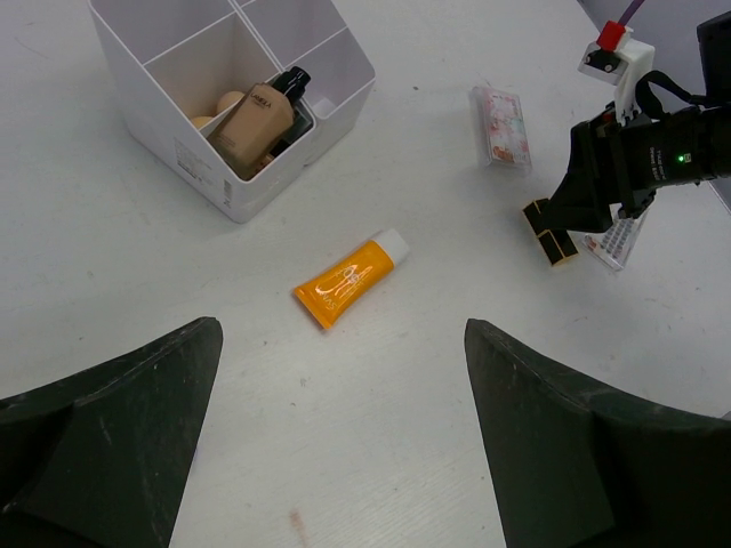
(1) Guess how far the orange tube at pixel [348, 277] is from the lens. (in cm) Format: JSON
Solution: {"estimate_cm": 39.9}
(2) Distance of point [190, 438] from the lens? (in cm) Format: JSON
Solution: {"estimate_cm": 12.5}
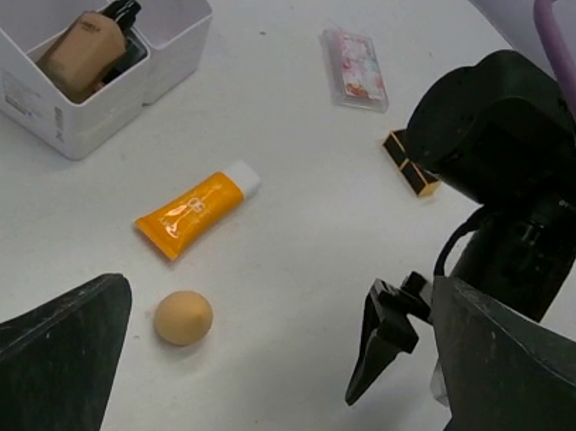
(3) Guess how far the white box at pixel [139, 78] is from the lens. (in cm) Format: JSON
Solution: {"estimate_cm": 48.2}
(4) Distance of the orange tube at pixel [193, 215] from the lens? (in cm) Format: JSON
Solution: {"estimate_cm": 46.4}
